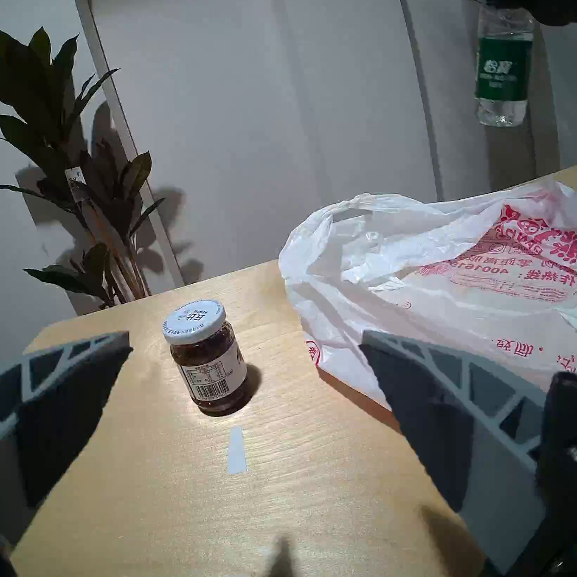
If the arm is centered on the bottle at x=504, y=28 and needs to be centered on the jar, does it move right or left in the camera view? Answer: left
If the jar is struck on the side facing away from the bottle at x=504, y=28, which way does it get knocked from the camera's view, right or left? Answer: right
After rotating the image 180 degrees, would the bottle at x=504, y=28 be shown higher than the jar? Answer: no
